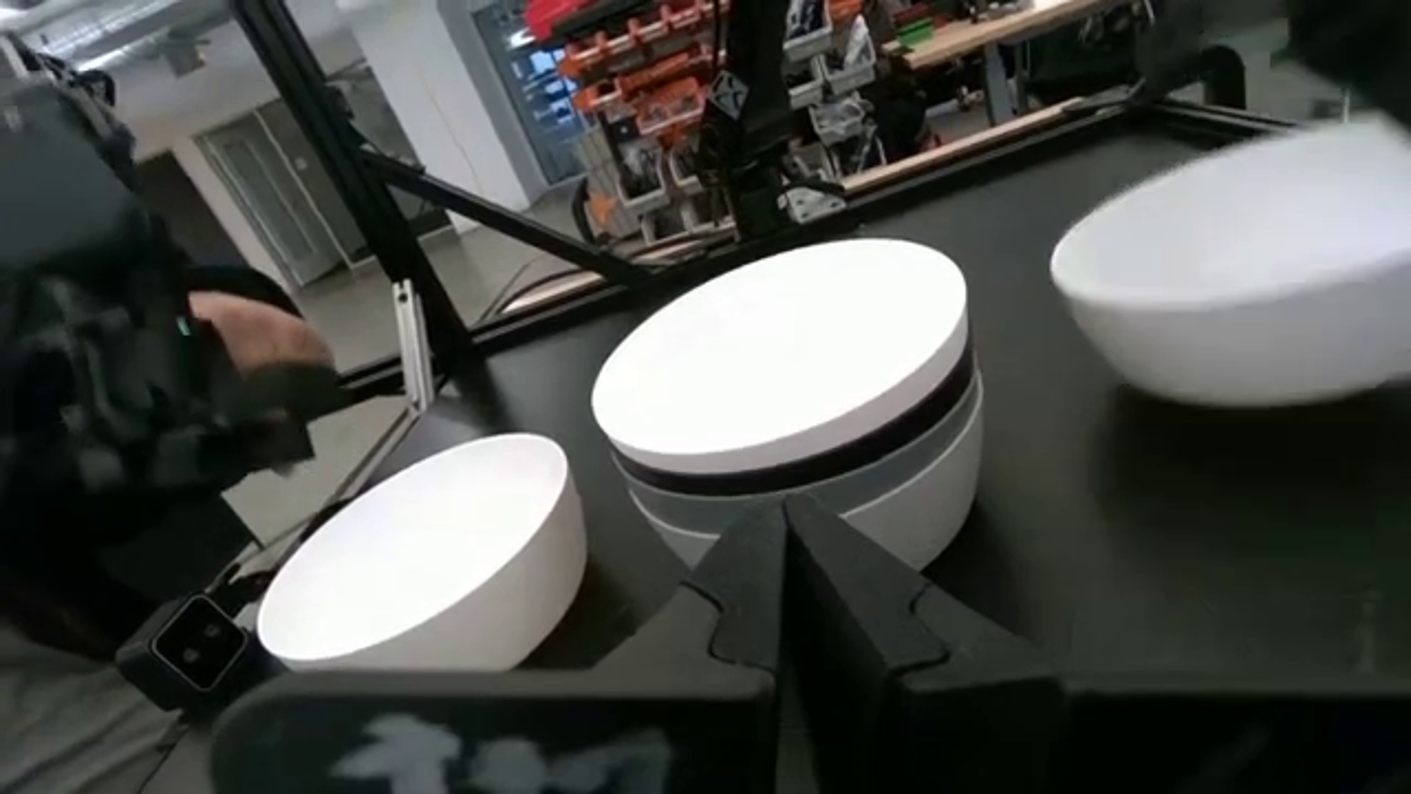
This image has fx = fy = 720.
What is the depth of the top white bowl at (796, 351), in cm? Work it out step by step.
True size ~ 14.2 cm
Opposite edges: (598, 421), (964, 299)
Apparent size = sqrt((964 - 598)**2 + (421 - 299)**2) = 386 px
Distance from the camera = focal length * true size / apparent size = 720 * 14.2 / 386 = 26.5 cm
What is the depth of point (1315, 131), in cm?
32.3
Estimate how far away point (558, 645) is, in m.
0.330
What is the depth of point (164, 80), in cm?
425.1
